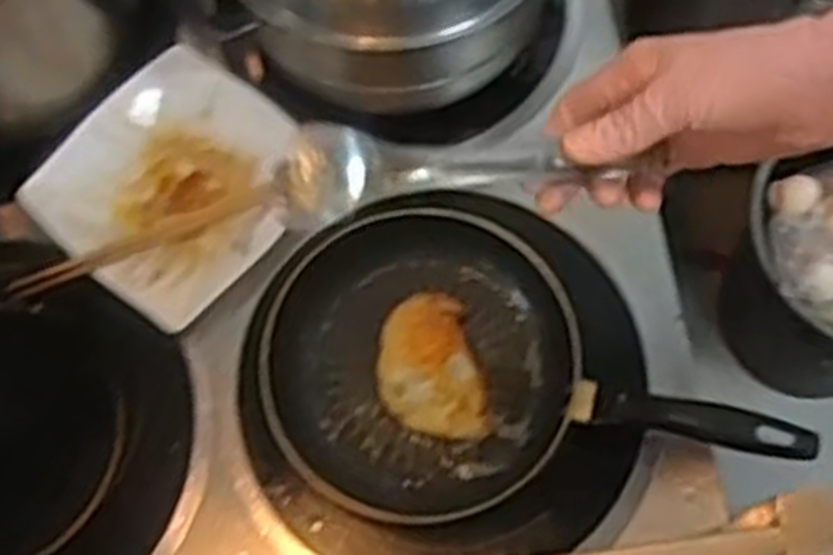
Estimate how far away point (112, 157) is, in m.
0.950
